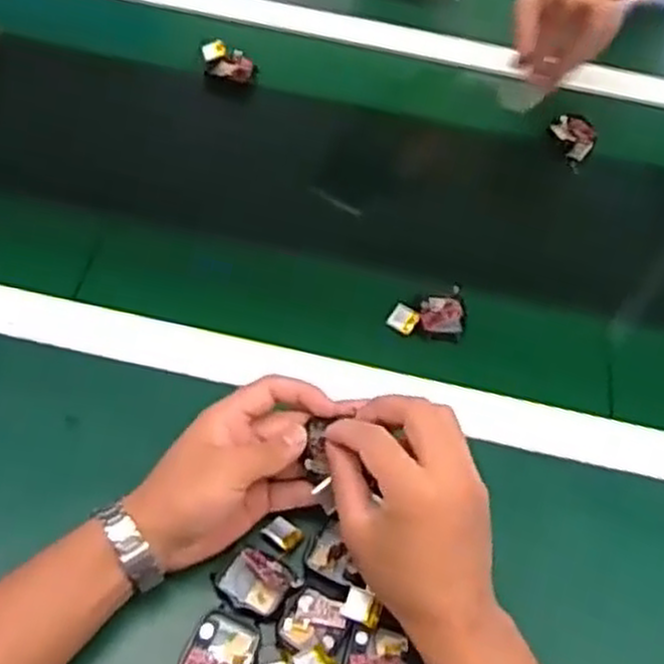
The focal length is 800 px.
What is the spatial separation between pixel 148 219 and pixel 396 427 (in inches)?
18.31

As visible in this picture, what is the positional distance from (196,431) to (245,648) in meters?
0.13

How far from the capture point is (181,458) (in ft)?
1.50

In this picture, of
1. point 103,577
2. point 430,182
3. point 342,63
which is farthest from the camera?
point 430,182

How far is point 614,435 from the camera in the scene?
602 millimetres

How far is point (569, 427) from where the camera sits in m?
0.62

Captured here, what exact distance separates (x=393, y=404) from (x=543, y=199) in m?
0.95

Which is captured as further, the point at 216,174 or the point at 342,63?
the point at 342,63

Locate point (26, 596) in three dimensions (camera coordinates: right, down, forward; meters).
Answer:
(-0.160, 0.139, 0.414)

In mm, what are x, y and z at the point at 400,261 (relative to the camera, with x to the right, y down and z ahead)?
(119, -122, 1407)

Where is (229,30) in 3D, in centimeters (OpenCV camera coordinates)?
(-14.9, -43.8, 118.6)

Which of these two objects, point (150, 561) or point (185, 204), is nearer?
point (150, 561)

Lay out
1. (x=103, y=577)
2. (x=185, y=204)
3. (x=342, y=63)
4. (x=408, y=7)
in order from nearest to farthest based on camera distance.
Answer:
(x=103, y=577) < (x=185, y=204) < (x=408, y=7) < (x=342, y=63)

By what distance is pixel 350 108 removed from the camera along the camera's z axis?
1.27 metres

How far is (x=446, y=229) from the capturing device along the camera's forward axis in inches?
54.22

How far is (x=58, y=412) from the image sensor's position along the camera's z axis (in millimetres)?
557

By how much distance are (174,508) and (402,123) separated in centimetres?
96.9

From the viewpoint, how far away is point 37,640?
41.4 cm

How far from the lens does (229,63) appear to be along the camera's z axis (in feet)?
2.55

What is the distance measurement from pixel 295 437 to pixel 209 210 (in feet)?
1.40

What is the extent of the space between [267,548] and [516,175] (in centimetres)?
96.9

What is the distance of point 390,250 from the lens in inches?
55.34
